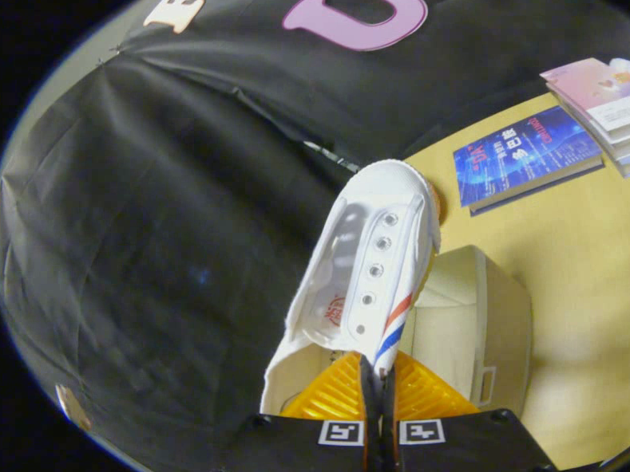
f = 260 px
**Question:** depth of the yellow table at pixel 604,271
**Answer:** The range from the camera to the yellow table at pixel 604,271 is 0.156 meters.

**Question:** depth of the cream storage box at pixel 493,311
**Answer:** The range from the camera to the cream storage box at pixel 493,311 is 0.159 meters.

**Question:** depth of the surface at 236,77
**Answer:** The range from the camera to the surface at 236,77 is 0.663 meters.

